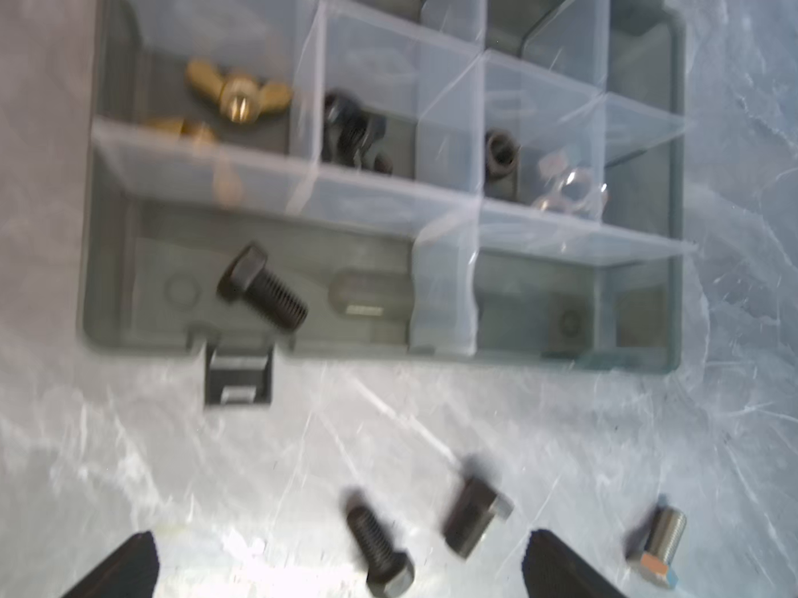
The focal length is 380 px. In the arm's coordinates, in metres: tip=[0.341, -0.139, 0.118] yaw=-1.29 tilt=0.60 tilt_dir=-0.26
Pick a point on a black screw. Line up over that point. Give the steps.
Black screw: pixel (248, 281)
Spot straight below the gripper: (270, 451)
Offset right in the picture ≈ -0.015 m
Offset up in the picture ≈ 0.075 m
Picture right, in the arm's axes = (cos(yaw), sin(yaw)) = (cos(-1.29), sin(-1.29)) = (0.277, -0.961)
Picture up, in the arm's axes = (-sin(yaw), cos(yaw)) = (0.961, 0.277)
Move = offset right · picture right + offset up · picture up = -0.015 · (0.277, -0.961) + 0.075 · (0.961, 0.277) = (0.068, 0.035) m
Goal = tip + move = (0.341, -0.139) + (0.068, 0.035) = (0.409, -0.104) m
Length of the move = √(0.068² + 0.035²) = 0.076 m
Already lined up (within 0.02 m)? 0.076 ≥ 0.02, so no
